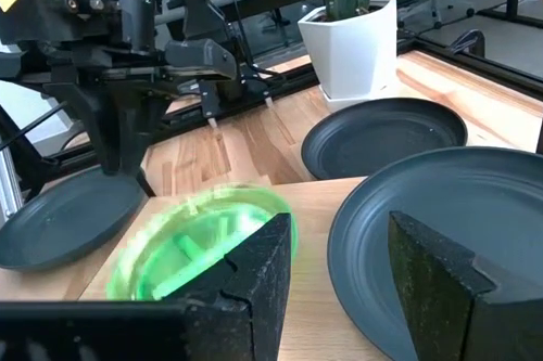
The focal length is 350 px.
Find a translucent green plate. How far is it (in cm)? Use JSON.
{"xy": [186, 240], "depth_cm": 32.9}
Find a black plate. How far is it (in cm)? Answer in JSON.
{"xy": [383, 129], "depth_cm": 48.1}
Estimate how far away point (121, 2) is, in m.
0.241
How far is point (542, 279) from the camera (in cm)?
21.8
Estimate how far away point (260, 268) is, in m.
0.068
